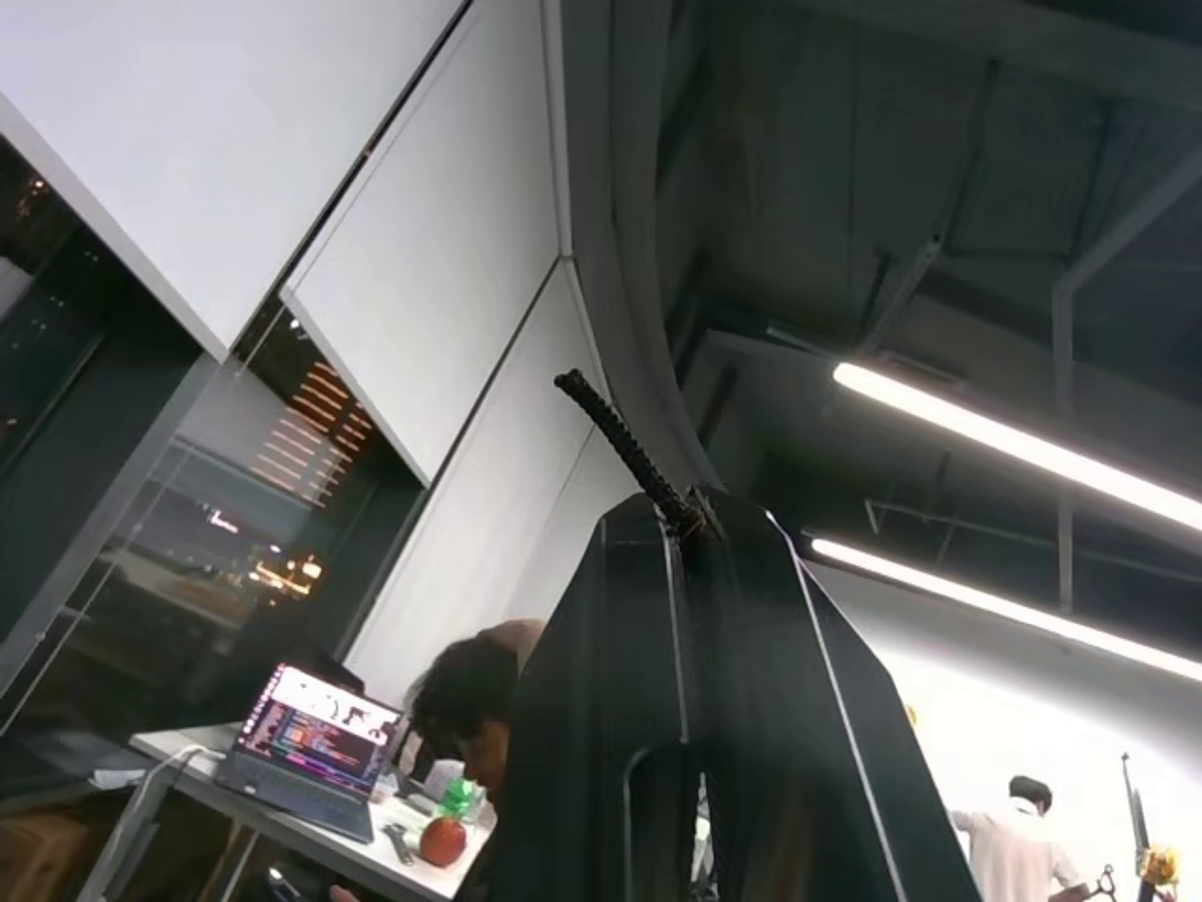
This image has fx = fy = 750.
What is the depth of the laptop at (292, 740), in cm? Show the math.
True span ≈ 27.5 cm
Edge pixels: (246, 721), (377, 775)
Span in the image = √((377 - 246)² + (775 - 721)²) = 142 px
Depth = focal length × true span / span in the image = 750 × 27.5 / 142 = 145.2 cm
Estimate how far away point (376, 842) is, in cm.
128.7
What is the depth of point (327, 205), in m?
1.48
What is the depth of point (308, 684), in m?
1.52
